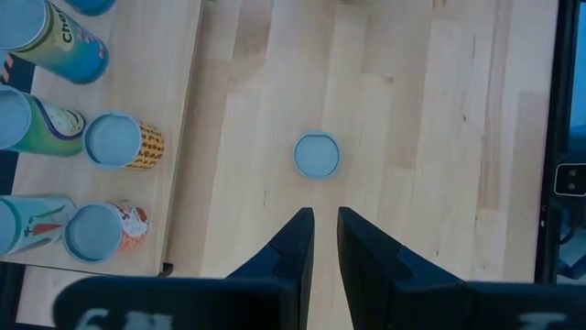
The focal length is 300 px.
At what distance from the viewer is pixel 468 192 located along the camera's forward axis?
0.42 metres

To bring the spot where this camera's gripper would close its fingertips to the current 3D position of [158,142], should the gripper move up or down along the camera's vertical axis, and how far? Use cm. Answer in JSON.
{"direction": "up", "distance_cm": 5.0}

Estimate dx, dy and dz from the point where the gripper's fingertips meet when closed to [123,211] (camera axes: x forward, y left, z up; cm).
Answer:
(22.2, 20.5, -3.0)

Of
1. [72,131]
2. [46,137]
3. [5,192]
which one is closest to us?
[46,137]

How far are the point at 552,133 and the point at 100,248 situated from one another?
2.014ft

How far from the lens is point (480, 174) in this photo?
427 mm

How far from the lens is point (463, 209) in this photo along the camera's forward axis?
42.3cm

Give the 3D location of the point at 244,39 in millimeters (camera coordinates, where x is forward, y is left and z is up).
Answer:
(431, 76, 187)

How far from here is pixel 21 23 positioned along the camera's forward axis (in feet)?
0.93

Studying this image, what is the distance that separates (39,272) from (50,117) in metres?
0.24

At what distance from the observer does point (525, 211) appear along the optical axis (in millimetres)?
425

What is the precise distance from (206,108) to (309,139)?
15.7cm

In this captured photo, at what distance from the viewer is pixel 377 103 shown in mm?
429

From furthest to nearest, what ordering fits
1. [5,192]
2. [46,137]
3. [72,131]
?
[5,192] > [72,131] > [46,137]

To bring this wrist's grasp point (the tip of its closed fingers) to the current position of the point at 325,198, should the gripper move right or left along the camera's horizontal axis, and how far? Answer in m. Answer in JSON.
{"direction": "right", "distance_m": 0.032}

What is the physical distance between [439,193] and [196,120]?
0.36m

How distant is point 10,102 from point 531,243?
0.67 meters

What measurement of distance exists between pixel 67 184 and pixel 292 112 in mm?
308

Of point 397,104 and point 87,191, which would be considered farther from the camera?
point 397,104

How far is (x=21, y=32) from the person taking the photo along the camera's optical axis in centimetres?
28.4

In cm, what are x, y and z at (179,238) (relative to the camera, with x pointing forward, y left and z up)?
(41.4, 16.3, -9.9)

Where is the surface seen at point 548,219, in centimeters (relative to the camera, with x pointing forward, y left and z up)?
(42.4, -36.6, -7.5)

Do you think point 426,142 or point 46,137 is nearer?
point 46,137

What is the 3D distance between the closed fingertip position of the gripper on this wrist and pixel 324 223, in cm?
31.6

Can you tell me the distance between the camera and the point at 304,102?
1.403ft

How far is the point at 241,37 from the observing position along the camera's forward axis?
0.43 metres
